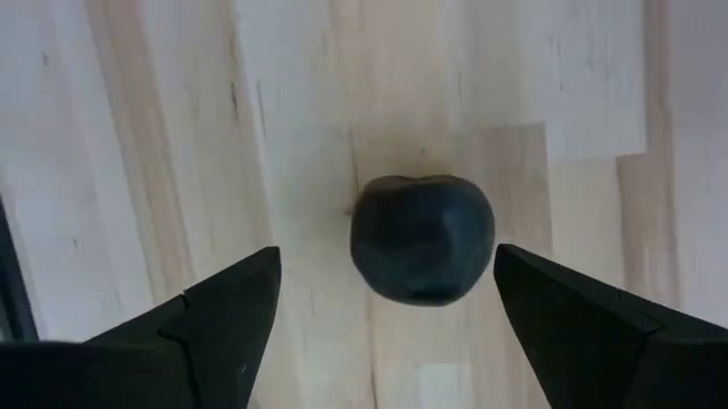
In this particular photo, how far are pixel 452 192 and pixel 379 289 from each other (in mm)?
45

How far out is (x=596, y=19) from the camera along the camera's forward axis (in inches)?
6.24

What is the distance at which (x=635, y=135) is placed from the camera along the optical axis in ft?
0.538

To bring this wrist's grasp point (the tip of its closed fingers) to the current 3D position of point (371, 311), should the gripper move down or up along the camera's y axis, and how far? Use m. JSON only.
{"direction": "down", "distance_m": 0.036}

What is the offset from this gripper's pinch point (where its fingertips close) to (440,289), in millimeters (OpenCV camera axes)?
(17, 12, 22)

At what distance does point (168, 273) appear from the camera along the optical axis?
19.1 cm

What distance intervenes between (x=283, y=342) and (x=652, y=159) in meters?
0.196

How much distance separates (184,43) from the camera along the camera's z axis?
173mm

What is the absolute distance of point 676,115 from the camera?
161mm

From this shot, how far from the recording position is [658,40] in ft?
0.518

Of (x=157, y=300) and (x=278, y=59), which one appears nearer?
(x=278, y=59)

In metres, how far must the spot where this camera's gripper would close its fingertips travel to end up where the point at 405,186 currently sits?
0.039

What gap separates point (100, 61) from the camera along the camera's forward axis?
0.177 meters

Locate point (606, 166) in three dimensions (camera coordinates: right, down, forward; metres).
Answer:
(0.111, -0.017, 0.167)

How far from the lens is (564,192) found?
0.170m

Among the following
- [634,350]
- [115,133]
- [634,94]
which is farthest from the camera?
[115,133]

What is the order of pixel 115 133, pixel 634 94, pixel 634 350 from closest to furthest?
1. pixel 634 350
2. pixel 634 94
3. pixel 115 133

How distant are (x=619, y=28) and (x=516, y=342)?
15.0cm

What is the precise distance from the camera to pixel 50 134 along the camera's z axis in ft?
0.604

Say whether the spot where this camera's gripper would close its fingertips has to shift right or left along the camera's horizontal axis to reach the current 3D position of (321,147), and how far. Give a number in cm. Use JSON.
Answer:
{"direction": "left", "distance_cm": 3.0}

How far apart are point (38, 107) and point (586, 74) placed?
10.26 inches

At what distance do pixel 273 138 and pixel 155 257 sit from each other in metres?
0.088

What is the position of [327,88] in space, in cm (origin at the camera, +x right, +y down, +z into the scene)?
(-1.6, -5.3, 17.1)

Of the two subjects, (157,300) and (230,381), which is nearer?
(230,381)

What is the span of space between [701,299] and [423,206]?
149mm

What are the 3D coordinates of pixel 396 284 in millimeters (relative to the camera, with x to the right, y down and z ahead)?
(12, 29, 133)

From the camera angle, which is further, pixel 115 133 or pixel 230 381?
pixel 115 133
